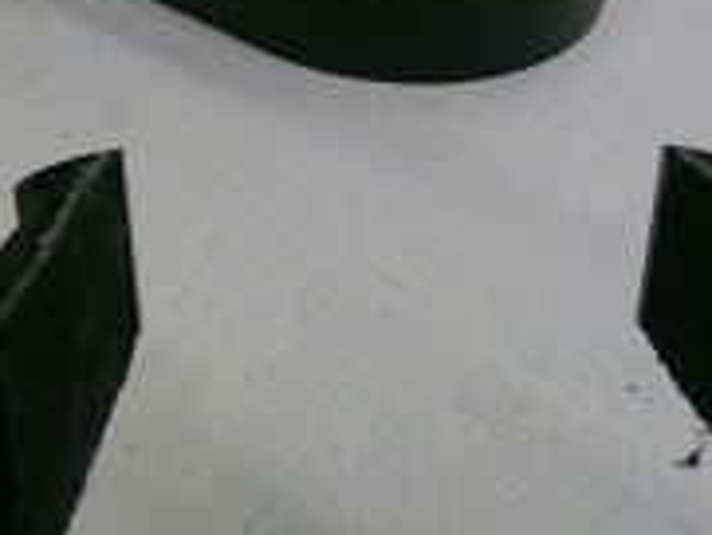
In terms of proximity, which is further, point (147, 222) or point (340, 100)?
point (340, 100)

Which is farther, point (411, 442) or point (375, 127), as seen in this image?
point (375, 127)

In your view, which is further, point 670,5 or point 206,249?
point 670,5

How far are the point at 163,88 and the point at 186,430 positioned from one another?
116 millimetres

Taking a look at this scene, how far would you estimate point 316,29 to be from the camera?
0.815ft

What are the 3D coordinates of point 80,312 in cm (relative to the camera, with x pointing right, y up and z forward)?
(-3.0, -0.5, 9.4)

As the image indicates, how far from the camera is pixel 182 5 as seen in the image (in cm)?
27.2

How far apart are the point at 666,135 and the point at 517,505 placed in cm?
13.2

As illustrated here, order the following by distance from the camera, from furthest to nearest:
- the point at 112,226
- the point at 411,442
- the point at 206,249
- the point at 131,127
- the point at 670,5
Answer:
1. the point at 670,5
2. the point at 131,127
3. the point at 206,249
4. the point at 411,442
5. the point at 112,226

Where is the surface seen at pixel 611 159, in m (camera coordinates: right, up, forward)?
(0.071, 0.030, 0.241)

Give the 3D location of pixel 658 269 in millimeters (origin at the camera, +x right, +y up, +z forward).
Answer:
(40, 0, 116)

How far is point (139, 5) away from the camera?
0.277m

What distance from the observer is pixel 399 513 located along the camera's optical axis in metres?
0.164

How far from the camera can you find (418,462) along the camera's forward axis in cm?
17.2

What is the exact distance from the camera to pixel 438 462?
0.172m

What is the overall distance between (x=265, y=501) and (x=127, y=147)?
0.110m

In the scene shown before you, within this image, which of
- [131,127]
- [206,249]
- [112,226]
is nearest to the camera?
[112,226]

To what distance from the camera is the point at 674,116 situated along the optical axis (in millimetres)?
257

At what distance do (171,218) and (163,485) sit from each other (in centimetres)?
7.3

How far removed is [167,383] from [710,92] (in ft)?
0.622

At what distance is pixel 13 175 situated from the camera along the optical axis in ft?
0.716

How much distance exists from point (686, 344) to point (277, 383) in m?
0.096

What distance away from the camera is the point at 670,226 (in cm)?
11.1
